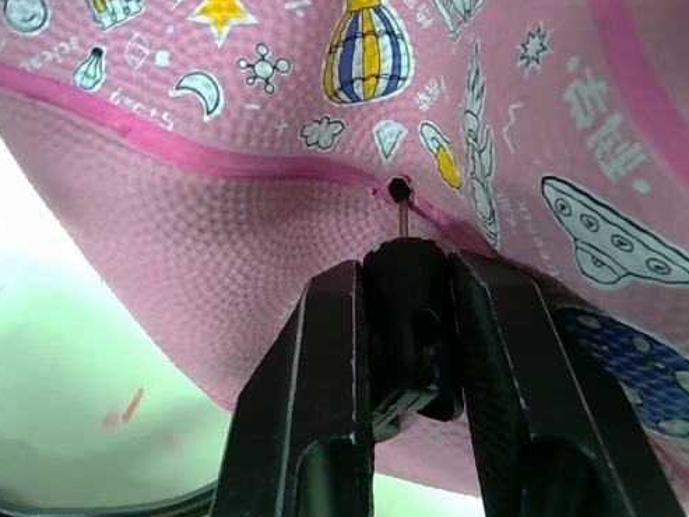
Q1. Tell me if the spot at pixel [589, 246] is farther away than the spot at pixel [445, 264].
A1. Nope

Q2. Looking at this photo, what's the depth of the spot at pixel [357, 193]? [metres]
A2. The spot at pixel [357, 193] appears at a camera distance of 0.108 m.

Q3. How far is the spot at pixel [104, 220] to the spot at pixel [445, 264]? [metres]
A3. A string stretched from the spot at pixel [104, 220] to the spot at pixel [445, 264] would measure 0.059 m.

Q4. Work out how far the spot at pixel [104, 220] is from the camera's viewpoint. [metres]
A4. The estimated depth of the spot at pixel [104, 220] from the camera is 0.092 m.

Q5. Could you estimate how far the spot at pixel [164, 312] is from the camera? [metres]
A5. From the lens, the spot at pixel [164, 312] is about 0.107 m away.

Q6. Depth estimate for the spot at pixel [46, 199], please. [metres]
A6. The distance between the camera and the spot at pixel [46, 199] comes out to 0.094 m.

